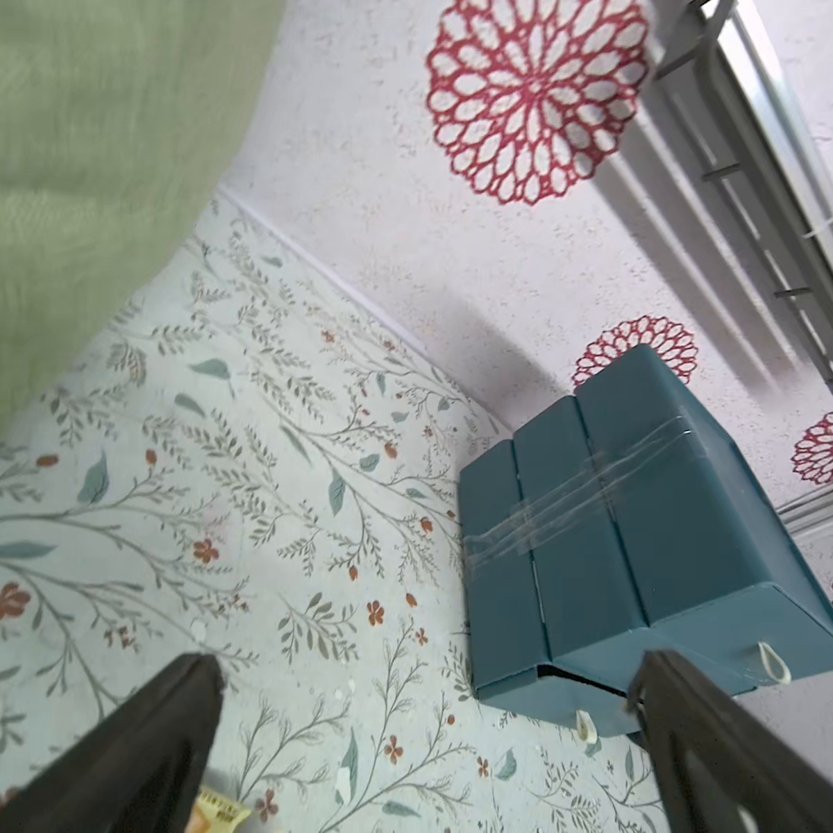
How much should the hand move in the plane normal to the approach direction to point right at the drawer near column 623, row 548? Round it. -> Go 13 cm right and 14 cm down.
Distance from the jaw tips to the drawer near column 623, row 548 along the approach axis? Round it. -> Estimated 19 cm.
